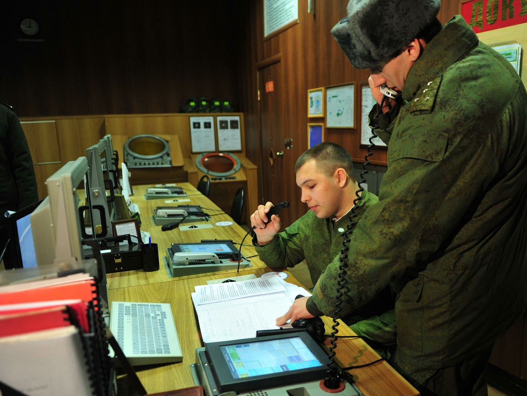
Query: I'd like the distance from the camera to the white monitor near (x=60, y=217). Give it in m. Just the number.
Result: 1.725
